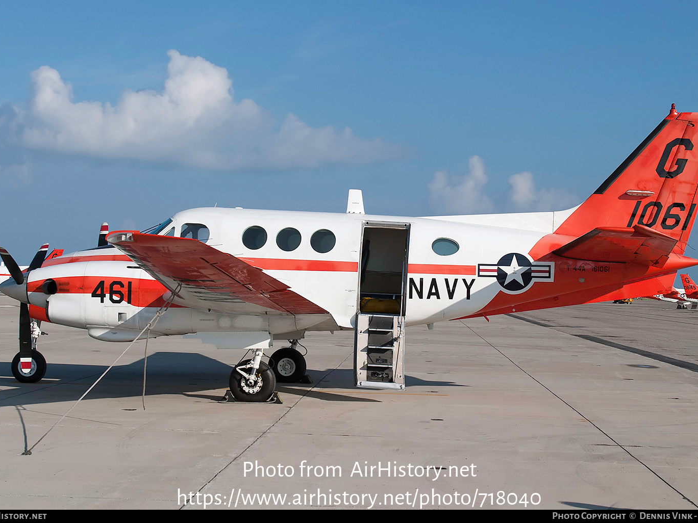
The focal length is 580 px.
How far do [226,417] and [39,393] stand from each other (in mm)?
3905

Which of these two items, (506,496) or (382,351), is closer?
(506,496)

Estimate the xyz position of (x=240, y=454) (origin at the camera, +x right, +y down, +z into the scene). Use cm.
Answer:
(-127, 226, 682)

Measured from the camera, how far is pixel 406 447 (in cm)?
734

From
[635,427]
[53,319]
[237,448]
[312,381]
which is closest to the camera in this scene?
[237,448]

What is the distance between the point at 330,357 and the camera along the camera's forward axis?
1664cm

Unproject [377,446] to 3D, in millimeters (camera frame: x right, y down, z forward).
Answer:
(361, 2354, 7373)

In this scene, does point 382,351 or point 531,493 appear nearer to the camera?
point 531,493

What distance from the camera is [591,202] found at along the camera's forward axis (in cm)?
1129

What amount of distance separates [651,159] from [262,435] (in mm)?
8710

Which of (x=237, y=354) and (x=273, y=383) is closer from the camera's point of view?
(x=273, y=383)

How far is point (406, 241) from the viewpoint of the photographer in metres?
10.7

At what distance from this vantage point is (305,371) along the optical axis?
1325 cm

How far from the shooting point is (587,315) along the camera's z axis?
49520 millimetres

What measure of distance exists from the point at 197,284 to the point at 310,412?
2719mm

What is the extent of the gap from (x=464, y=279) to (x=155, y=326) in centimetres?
560

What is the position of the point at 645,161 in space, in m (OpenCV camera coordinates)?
(5.65, -1.91, 10.94)

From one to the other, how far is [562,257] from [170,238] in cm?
700

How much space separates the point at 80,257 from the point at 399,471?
7.57 metres

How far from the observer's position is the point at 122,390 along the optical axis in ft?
35.8

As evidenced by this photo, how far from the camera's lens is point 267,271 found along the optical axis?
1049 centimetres

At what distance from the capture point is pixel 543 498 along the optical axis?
18.3 feet

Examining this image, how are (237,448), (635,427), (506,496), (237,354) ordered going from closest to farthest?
(506,496)
(237,448)
(635,427)
(237,354)
